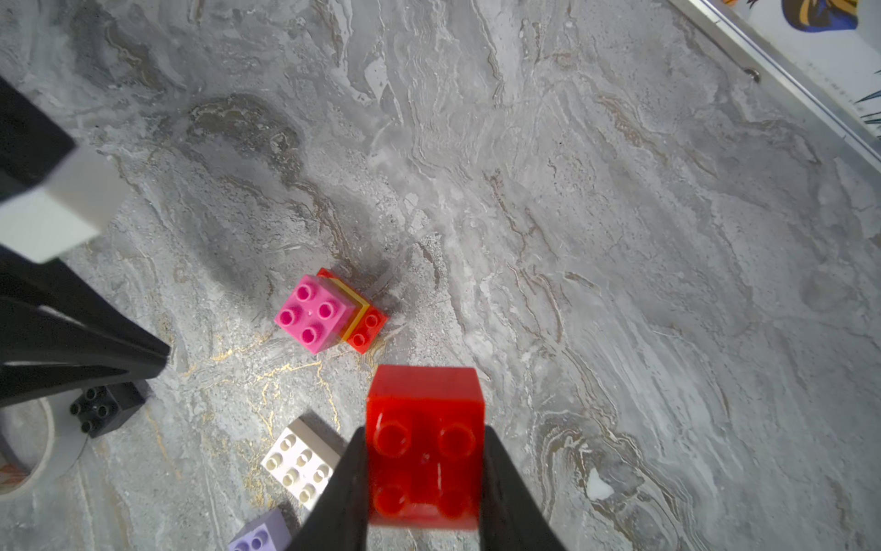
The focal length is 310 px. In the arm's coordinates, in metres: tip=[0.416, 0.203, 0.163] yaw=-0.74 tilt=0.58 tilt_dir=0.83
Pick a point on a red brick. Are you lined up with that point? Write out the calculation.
Red brick: at (425, 448)
Spot straight below the gripper: (429, 445)
Offset right in the image ~ 0.000 m
Offset up in the image ~ 0.005 m
Image right, in the arm's axes = (cos(yaw), sin(yaw)) = (cos(-0.74), sin(-0.74)) = (0.738, -0.674)
Image up, in the arm's axes = (-sin(yaw), cos(yaw)) = (0.674, 0.738)
Move = offset right * image right + offset up * image up = 0.000 * (0.738, -0.674) + 0.005 * (0.674, 0.738) = (0.003, 0.004) m
Target = tip + move = (0.416, 0.203) + (0.003, 0.004) = (0.419, 0.207) m
Length of the move = sqrt(0.003**2 + 0.004**2) = 0.005 m
Lined up (within 0.02 m)? 0.005 < 0.02, so yes
